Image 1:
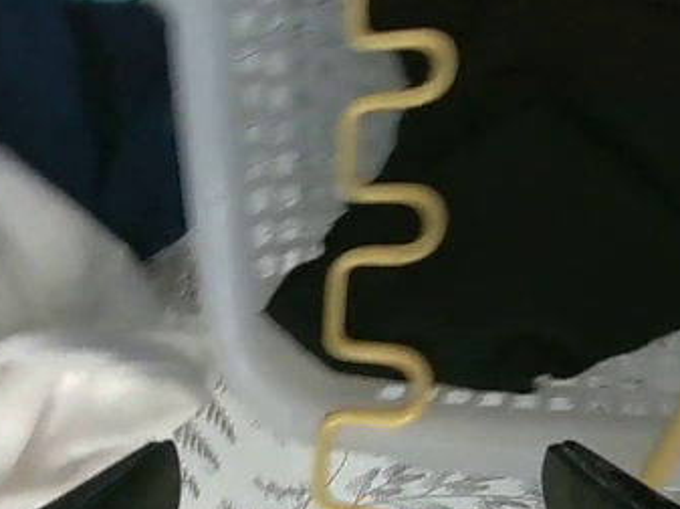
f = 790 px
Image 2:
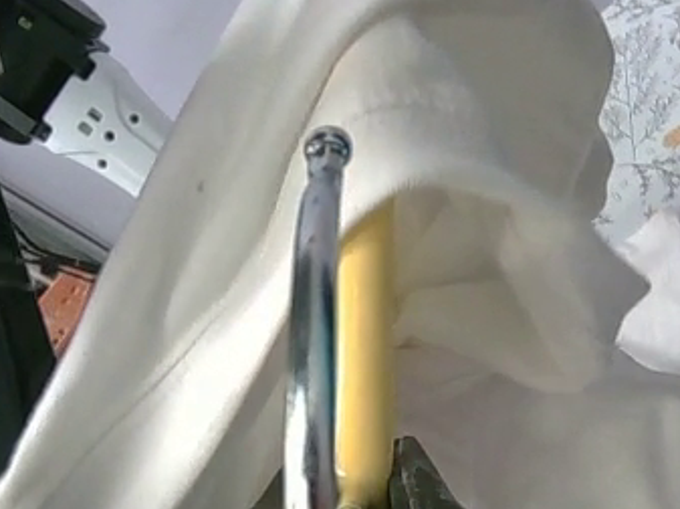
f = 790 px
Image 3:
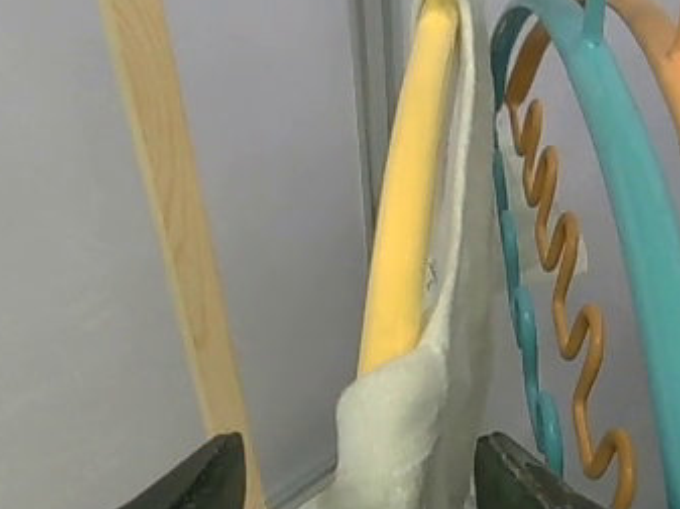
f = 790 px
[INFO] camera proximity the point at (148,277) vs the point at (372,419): point at (372,419)
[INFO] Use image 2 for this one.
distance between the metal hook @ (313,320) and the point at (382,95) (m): 0.06
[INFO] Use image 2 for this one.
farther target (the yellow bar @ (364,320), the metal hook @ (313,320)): yellow bar
